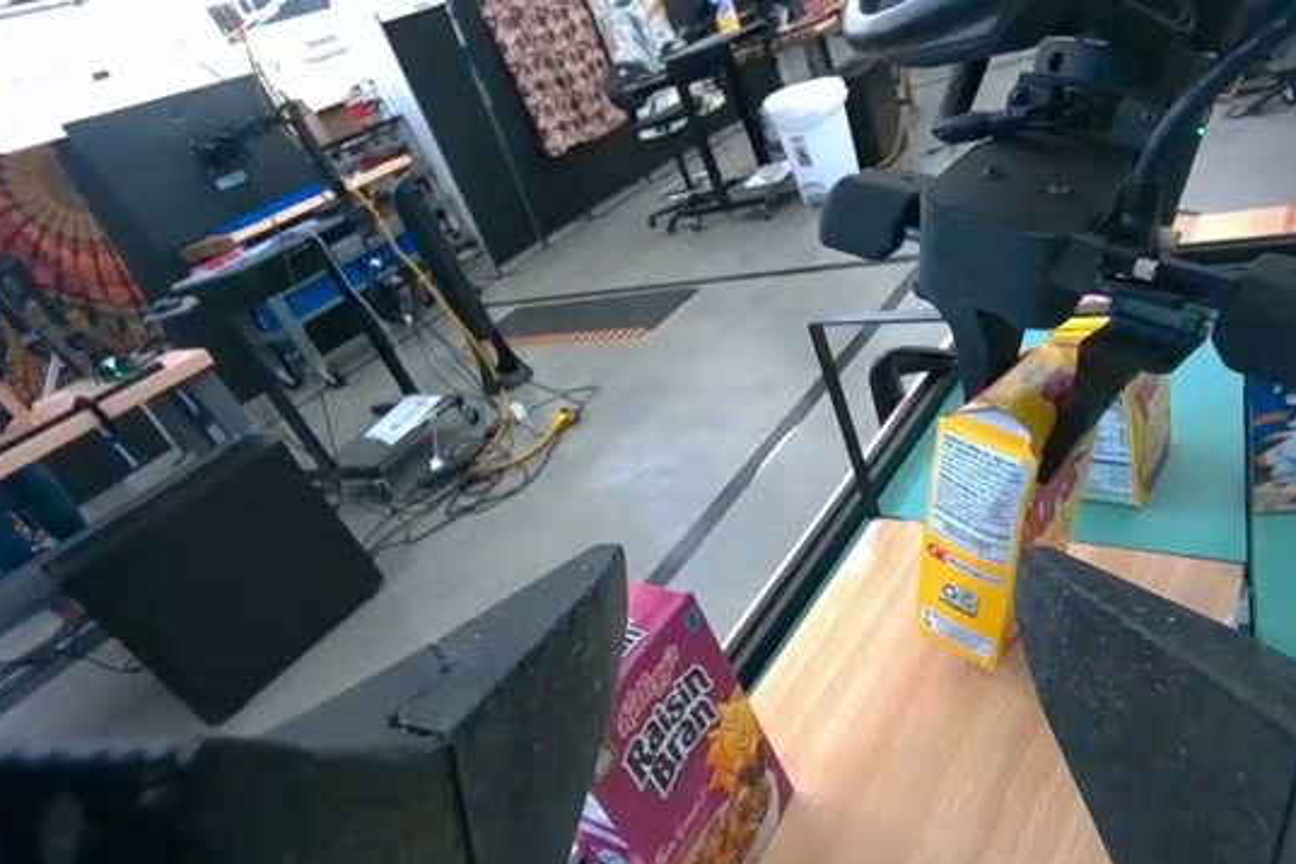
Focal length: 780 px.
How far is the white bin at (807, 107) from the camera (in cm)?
412.9
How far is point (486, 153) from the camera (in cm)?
526.9
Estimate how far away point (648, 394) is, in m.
3.024
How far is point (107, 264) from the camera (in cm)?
319.1
